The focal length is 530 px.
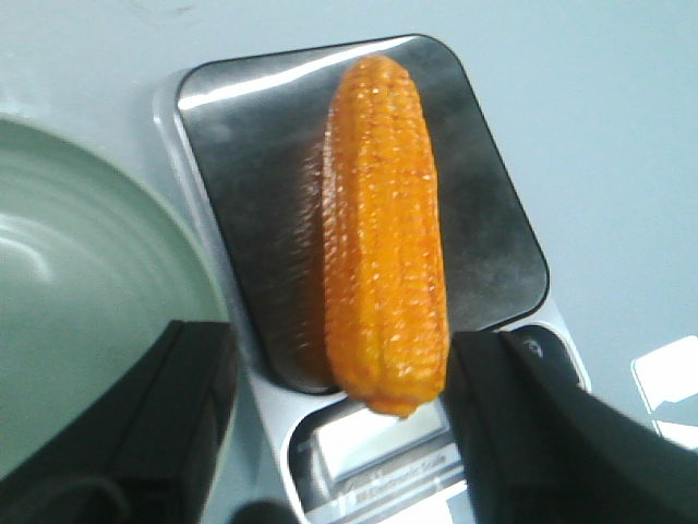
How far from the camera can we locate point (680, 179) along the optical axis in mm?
345

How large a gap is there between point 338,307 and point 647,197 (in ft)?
0.802

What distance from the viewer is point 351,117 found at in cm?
19.5

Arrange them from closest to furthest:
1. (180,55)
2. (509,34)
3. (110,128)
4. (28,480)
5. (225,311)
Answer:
(28,480), (225,311), (110,128), (180,55), (509,34)

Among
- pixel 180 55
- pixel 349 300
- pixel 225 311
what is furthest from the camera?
pixel 180 55

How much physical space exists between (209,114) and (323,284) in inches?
3.19

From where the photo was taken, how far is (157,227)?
0.690ft

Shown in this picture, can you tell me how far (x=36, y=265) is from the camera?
0.680 ft

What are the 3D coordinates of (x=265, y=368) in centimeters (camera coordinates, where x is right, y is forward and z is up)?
(-3.2, 20.4, -5.0)

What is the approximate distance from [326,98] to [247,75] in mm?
35

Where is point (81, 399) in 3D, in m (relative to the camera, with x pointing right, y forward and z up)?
(-0.100, 0.200, -0.060)

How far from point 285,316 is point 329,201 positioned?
46 mm

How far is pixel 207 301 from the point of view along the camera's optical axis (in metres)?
0.205

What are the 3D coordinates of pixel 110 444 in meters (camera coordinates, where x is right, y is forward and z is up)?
(-0.034, 0.077, -0.029)

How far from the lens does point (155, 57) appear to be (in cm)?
25.2

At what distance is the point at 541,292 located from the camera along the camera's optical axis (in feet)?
0.792

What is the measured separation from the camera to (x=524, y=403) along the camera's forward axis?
9.1cm

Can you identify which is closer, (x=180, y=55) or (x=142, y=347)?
(x=142, y=347)

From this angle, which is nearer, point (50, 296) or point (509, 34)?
point (50, 296)

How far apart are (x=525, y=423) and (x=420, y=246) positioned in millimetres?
98

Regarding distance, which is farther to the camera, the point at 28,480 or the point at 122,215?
the point at 122,215

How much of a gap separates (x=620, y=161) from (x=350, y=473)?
25.0 cm

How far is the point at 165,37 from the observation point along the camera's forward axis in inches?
10.11
